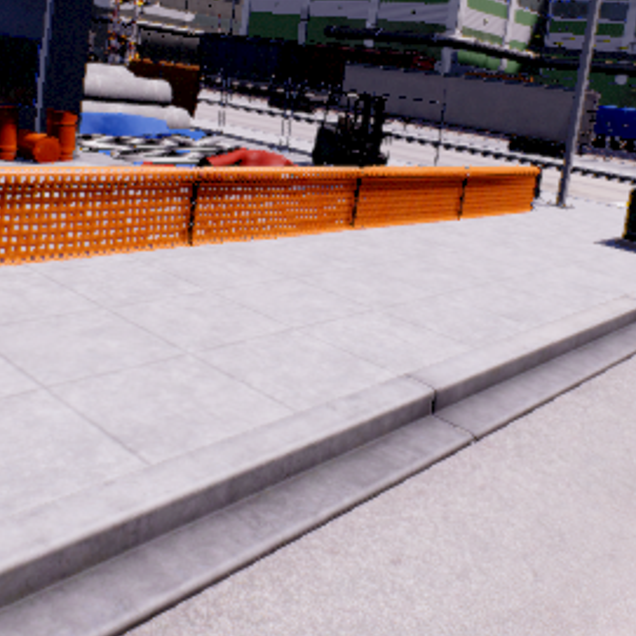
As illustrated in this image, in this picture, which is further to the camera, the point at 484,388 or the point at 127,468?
the point at 484,388

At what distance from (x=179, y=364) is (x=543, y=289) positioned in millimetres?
5655

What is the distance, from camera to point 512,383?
7.19m

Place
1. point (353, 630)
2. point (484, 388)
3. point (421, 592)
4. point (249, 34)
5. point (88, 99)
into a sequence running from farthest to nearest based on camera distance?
point (249, 34) → point (88, 99) → point (484, 388) → point (421, 592) → point (353, 630)

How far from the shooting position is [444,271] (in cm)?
1022

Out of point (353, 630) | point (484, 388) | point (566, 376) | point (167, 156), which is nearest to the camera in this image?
point (353, 630)

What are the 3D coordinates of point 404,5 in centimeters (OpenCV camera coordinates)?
(725, -2588, 5820)

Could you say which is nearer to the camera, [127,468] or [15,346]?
[127,468]

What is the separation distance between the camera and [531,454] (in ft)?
19.9

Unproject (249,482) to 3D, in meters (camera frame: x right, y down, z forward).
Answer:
(-0.40, 0.93, 4.81)

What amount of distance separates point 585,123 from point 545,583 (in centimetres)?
3502

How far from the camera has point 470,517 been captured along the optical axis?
511cm

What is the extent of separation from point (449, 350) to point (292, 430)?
8.08 ft

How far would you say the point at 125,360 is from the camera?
601 cm

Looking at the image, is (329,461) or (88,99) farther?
(88,99)

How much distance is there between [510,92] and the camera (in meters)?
37.2

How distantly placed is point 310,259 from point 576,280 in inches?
152

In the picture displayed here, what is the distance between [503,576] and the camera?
460cm

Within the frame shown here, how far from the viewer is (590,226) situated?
51.9ft

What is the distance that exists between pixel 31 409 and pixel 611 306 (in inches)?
280

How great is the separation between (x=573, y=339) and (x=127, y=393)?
496cm

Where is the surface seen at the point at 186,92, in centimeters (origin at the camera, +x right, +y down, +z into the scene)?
(-480, -833, 2645)

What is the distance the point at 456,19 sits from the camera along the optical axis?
55.1 meters
